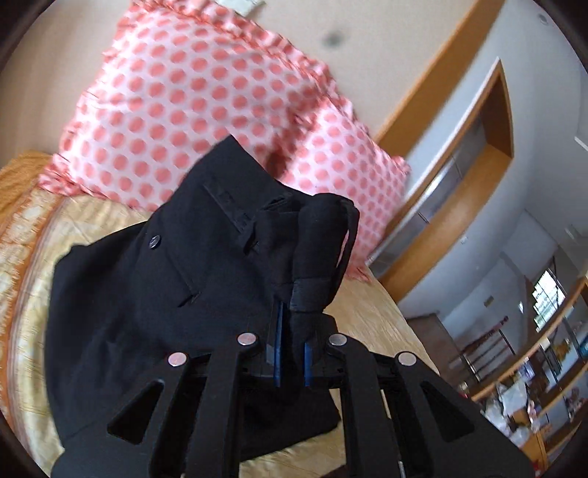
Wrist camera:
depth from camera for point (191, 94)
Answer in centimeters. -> 31.2 cm
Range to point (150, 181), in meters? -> 0.342 m
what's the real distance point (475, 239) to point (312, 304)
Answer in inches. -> 92.8 in
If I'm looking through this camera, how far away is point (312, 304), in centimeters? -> 9.0 cm
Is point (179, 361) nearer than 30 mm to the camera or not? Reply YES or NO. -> NO
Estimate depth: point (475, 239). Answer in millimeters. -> 1660 mm
